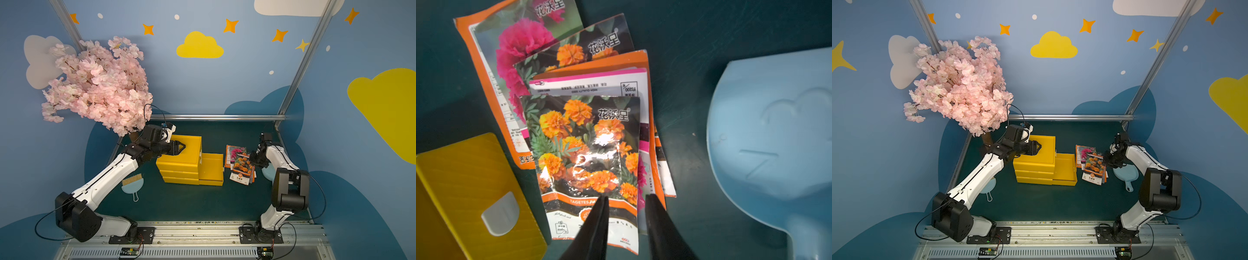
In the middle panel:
In gripper-forward terms, how far away is the orange seed bag located at (584, 146) from the tips?
A. 84mm
B. 52mm
B.
What lateral offset separates the orange seed bag located at (584, 146) from the gripper's fingertips?
A. right: 42mm
B. left: 42mm
B.
How far vertically does the orange seed bag located at (584, 146) sit from the gripper's forward line, in the gripper's own frame?
Up: 9mm
